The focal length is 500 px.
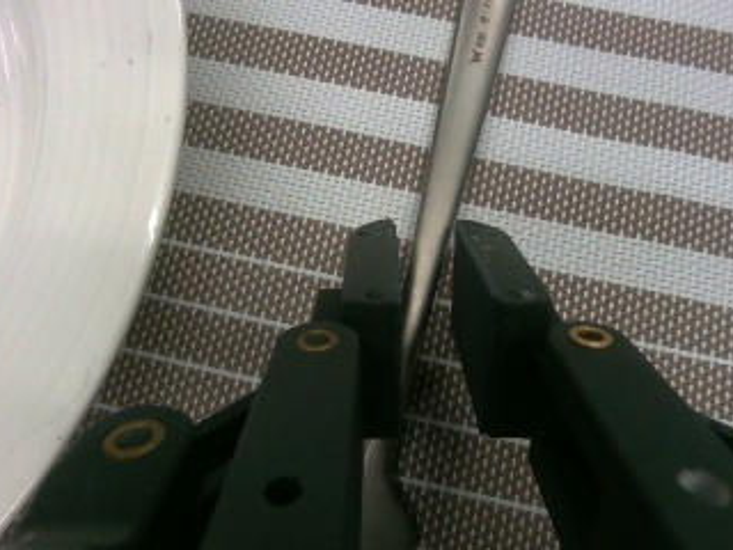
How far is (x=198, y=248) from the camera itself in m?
0.12

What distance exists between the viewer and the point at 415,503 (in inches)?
4.08

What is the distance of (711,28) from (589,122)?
0.134 ft

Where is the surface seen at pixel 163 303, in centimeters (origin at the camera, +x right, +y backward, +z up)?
(-4.5, -11.4, -0.6)

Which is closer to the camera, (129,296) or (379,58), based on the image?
(129,296)

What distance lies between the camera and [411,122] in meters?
0.12

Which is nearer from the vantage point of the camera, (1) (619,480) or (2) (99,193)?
(1) (619,480)

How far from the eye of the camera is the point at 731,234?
110 millimetres

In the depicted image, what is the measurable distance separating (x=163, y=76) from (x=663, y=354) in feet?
0.37

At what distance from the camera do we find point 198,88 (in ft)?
0.40

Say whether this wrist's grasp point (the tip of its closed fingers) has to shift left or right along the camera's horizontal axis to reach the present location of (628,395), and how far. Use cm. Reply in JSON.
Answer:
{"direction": "right", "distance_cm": 1.9}

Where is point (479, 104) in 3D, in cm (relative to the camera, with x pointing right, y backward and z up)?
(2.7, -11.7, 4.0)

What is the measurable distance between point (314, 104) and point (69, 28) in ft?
0.17

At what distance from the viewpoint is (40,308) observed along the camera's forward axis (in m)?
0.08

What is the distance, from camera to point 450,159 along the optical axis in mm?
114

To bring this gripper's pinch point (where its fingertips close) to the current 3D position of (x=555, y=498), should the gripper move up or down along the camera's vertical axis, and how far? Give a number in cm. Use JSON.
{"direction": "down", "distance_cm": 2.7}

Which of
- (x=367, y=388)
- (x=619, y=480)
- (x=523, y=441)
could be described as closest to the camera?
(x=619, y=480)

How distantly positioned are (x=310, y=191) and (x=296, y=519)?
8.3 centimetres

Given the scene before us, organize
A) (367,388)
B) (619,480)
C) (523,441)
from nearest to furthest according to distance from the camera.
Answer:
1. (619,480)
2. (367,388)
3. (523,441)

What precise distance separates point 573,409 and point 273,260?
0.240 ft

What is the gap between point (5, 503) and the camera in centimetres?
7.2

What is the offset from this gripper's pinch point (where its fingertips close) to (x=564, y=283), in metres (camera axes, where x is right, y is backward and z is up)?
(0.031, 0.002, 0.005)

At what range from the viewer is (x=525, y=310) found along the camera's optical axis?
0.240 feet

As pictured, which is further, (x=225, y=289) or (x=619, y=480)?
(x=225, y=289)

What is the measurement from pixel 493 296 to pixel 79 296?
6.5 centimetres

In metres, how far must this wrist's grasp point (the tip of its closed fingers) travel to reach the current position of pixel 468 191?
0.03

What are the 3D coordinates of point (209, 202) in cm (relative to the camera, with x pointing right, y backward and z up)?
(-3.6, -11.8, 1.7)
